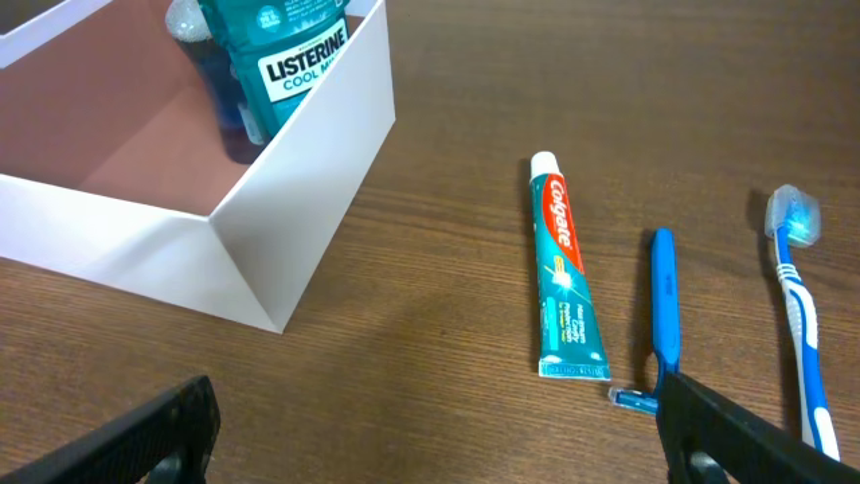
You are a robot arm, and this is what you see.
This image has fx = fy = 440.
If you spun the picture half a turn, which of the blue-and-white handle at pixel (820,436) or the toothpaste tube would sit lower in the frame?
the toothpaste tube
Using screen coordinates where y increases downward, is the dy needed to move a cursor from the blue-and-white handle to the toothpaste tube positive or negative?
negative
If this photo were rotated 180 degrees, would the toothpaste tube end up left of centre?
yes
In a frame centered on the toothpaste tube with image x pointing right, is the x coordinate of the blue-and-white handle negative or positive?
positive
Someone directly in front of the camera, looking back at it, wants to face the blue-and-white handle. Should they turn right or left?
left
